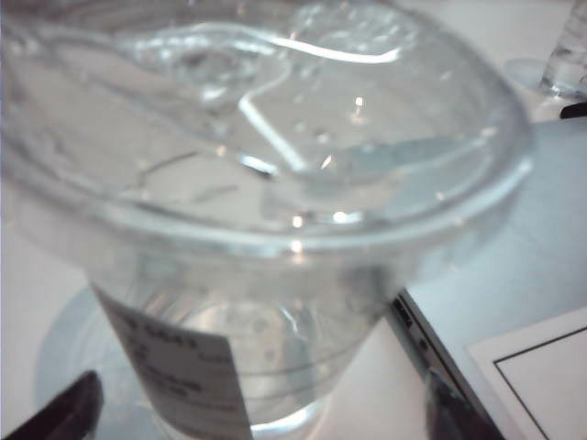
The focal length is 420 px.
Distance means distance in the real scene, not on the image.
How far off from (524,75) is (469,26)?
0.14 meters

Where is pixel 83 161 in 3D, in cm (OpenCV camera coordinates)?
(-12.5, -3.4, 24.0)

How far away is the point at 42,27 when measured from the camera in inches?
14.09

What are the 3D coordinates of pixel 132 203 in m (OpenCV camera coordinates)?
(-0.089, -0.009, 0.220)

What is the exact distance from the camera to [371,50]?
424 mm

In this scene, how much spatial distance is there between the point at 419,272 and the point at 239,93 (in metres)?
0.21

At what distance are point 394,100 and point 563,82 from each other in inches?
6.74

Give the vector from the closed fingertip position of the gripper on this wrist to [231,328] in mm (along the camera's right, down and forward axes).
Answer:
(-20, 7, 80)

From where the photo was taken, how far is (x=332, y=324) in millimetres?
181

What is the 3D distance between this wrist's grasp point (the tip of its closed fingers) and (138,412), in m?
0.08

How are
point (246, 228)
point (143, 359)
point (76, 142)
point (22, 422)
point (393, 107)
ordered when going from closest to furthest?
point (143, 359) → point (22, 422) → point (246, 228) → point (76, 142) → point (393, 107)

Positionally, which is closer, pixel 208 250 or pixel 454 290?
pixel 454 290

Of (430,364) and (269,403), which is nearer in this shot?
(269,403)

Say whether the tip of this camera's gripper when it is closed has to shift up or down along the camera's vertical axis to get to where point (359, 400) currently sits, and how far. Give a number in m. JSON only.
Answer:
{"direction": "down", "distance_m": 0.030}

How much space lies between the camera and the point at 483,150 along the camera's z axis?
0.866ft

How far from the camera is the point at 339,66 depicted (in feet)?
1.26

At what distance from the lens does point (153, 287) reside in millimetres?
185

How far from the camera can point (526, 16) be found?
60.8 cm

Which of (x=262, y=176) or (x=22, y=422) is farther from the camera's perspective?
(x=262, y=176)

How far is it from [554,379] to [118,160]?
9.43 inches

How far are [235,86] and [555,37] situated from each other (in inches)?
18.37

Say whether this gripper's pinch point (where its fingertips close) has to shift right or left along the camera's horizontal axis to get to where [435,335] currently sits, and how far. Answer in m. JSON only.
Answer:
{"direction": "right", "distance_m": 0.062}

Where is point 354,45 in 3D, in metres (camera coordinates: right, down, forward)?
(0.054, -0.180, 0.427)

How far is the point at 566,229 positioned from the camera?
0.719ft

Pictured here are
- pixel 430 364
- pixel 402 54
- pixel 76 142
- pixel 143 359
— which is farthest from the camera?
pixel 402 54

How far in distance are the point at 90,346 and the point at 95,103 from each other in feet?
0.61

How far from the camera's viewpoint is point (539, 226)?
0.715 ft
